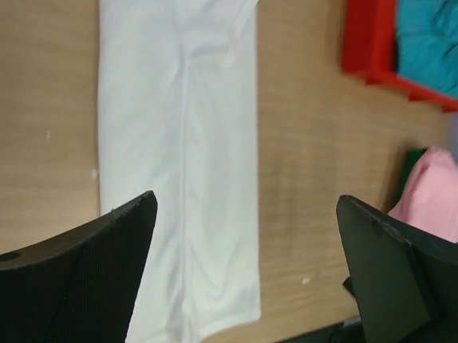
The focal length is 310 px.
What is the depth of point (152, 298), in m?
0.395
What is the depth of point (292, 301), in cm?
52.6
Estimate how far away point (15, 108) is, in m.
0.314
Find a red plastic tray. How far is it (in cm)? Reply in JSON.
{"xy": [369, 34], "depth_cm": 49.8}
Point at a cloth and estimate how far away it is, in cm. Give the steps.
Location: (178, 90)
Opposite edges: (99, 158), (256, 159)
Span in pixels = √((256 − 99)² + (159 − 158)²) = 157 px
Actual span ≈ 21.4 cm
Depth = focal length × actual span ÷ span in pixels = 310 × 21.4 ÷ 157 = 42.3 cm
